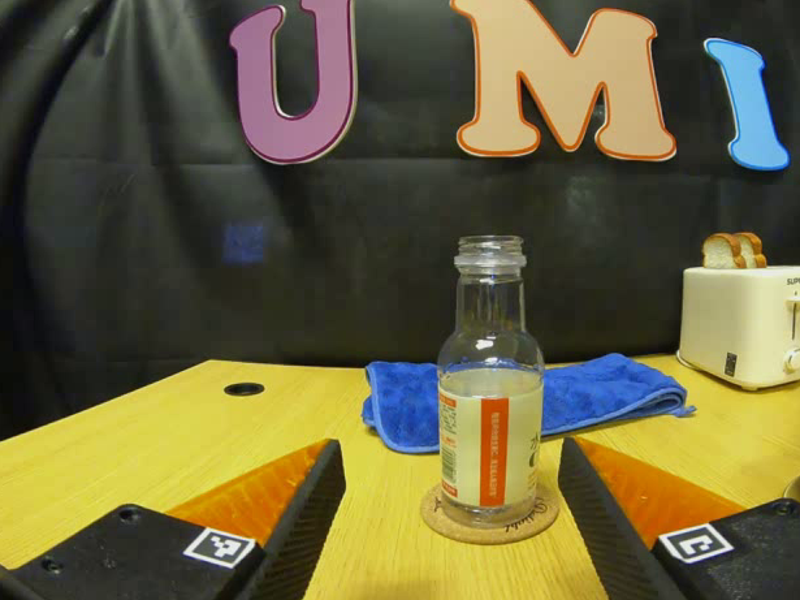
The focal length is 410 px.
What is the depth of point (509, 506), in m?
0.194
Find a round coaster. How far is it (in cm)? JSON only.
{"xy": [522, 529], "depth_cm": 18.9}
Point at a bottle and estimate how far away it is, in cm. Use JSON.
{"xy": [493, 353], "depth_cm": 19.8}
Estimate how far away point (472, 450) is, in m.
0.193
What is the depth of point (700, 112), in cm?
52.8
